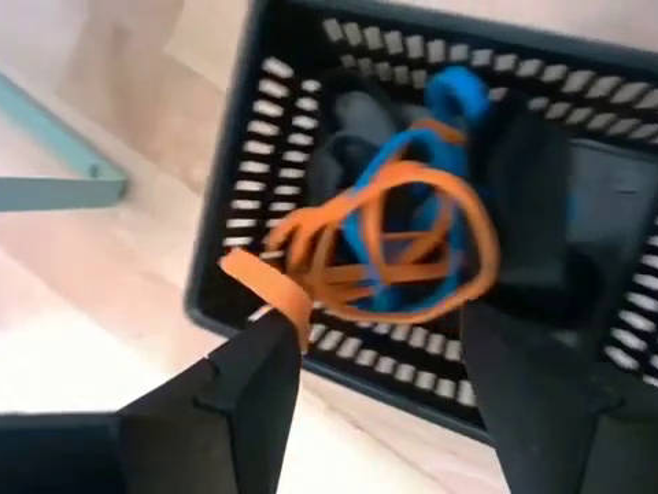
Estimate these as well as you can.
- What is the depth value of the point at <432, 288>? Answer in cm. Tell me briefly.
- 16.4 cm or so.
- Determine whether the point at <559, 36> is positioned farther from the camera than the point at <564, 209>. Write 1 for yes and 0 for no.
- 0
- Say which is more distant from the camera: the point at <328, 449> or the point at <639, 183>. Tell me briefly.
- Looks like the point at <328, 449>.
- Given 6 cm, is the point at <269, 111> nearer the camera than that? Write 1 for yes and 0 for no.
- 0
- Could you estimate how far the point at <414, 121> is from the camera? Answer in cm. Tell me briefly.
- That's 17.4 cm.
